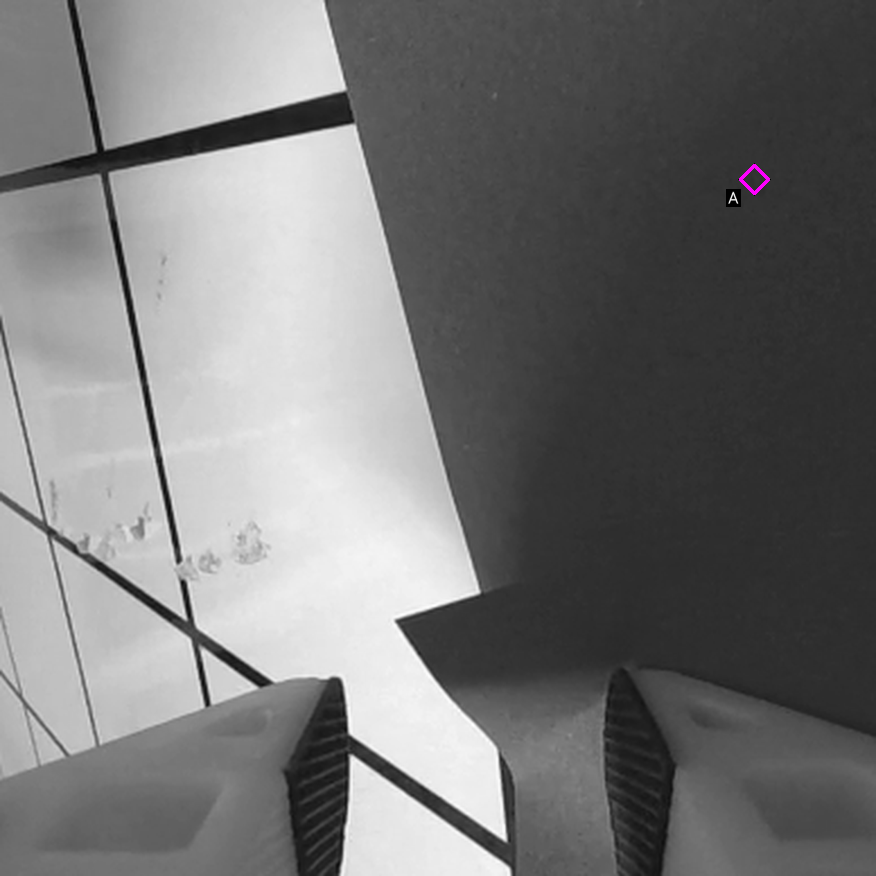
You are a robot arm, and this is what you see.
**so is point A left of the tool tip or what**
No

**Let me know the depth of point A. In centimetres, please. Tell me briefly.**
7.2 cm from the camera.

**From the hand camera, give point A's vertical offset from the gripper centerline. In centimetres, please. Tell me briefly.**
About 5.6 cm up.

